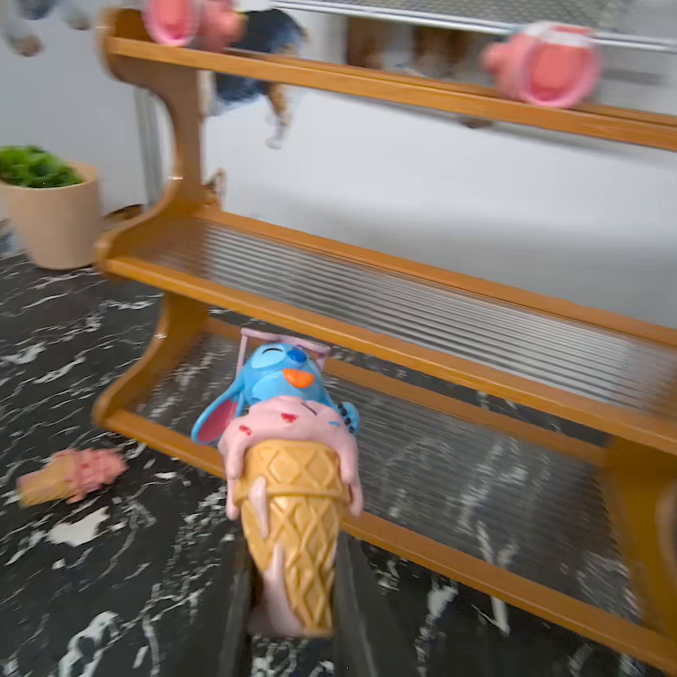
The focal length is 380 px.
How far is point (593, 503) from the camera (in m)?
0.361
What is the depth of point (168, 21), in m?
0.246
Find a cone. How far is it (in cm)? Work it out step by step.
Position in the image: (299, 466)
Edge pixels: (243, 530), (336, 542)
Apparent size = √((336 - 243)² + (542 - 530)²) = 94 px
Physical size ≈ 2.2 cm
Distance = focal length × physical size / apparent size = 380 × 2.2 / 94 = 8.9 cm
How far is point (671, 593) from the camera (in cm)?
28.8
